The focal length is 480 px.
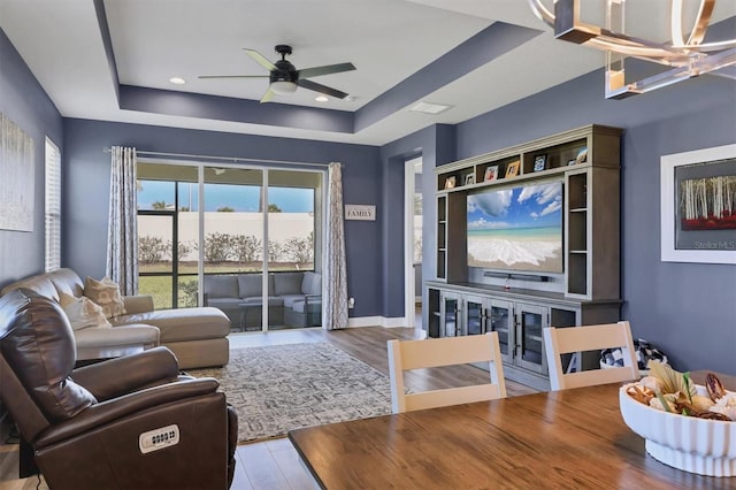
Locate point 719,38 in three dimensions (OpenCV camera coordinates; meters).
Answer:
(2.29, -1.35, 3.15)

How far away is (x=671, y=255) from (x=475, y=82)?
2090 mm

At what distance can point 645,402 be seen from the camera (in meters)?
1.13

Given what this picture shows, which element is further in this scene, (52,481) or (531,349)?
(531,349)

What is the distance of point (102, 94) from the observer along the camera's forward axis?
184 inches

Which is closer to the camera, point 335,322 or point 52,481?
point 52,481

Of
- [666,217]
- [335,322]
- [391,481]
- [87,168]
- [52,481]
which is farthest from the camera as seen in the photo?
[335,322]

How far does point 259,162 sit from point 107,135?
5.92ft

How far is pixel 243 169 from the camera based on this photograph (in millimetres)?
6473

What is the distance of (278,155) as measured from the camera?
656 cm

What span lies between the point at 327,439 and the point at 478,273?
434cm

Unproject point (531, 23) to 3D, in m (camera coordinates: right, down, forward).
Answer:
(1.04, -1.41, 3.07)

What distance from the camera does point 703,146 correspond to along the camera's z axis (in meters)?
3.20

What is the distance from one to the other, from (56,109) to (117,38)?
1709mm

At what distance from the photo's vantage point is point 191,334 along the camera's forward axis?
4.53 m

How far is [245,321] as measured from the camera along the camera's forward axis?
6543mm

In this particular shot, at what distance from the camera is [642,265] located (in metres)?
3.63

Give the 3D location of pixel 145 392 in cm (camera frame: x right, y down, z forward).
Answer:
(-87, 58, 190)

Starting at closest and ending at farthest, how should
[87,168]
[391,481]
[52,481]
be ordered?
1. [391,481]
2. [52,481]
3. [87,168]

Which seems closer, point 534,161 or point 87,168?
point 534,161

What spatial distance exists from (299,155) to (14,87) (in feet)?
11.8

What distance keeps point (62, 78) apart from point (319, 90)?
2190 millimetres

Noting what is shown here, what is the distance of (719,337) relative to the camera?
3105mm
